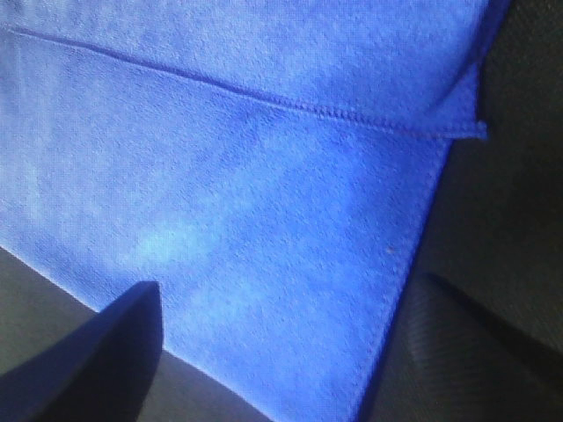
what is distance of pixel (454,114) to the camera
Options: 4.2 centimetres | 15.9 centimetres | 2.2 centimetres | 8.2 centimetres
15.9 centimetres
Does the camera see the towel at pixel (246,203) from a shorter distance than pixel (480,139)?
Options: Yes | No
No
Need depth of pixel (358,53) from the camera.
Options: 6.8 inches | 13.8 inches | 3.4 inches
6.8 inches
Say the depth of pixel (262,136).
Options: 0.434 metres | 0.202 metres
0.202 metres
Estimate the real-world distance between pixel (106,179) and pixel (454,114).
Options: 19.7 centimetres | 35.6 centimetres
19.7 centimetres
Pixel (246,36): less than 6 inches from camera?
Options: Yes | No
No
